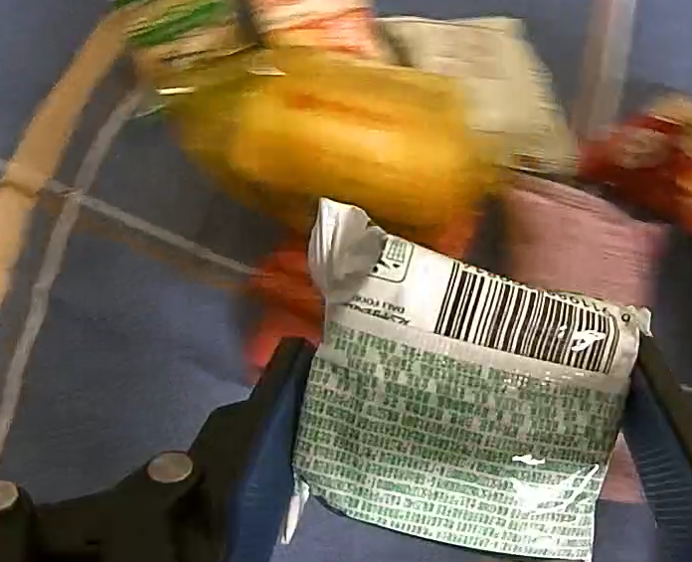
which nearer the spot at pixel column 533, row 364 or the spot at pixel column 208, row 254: the spot at pixel column 533, row 364
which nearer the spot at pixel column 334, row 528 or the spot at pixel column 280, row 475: the spot at pixel column 280, row 475
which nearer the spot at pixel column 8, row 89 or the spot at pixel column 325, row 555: the spot at pixel column 325, row 555
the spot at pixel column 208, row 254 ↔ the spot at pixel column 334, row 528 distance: 4.3 inches
